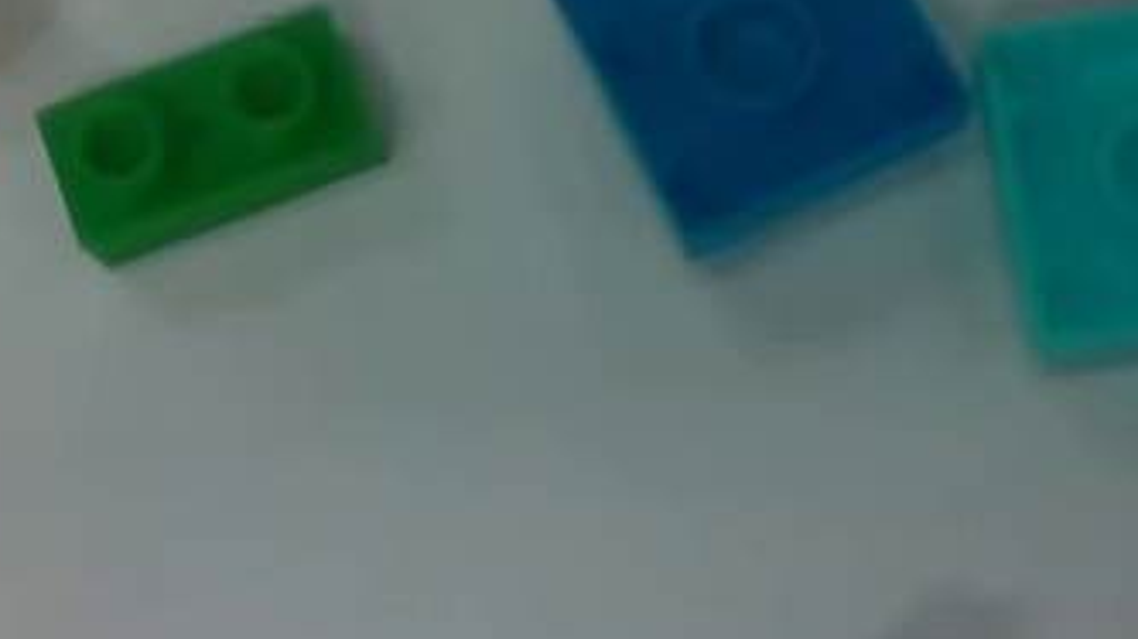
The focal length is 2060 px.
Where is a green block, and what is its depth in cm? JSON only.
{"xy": [186, 148], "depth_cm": 20.6}
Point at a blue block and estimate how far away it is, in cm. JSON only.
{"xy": [774, 66], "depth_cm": 20.5}
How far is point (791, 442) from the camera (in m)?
0.205
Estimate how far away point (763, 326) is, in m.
0.208
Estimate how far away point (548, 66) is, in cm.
21.7
